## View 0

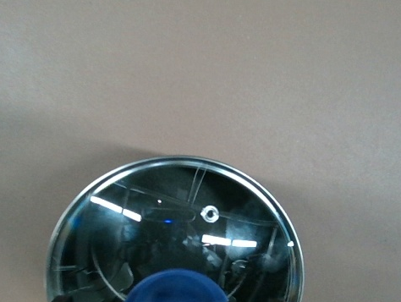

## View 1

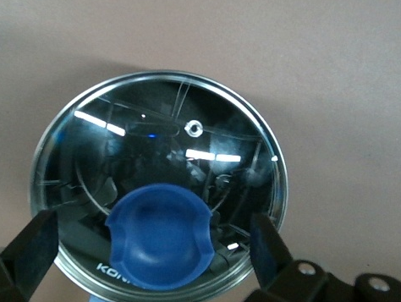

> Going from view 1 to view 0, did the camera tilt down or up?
up
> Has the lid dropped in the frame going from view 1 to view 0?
yes
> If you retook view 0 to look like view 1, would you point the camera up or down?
down
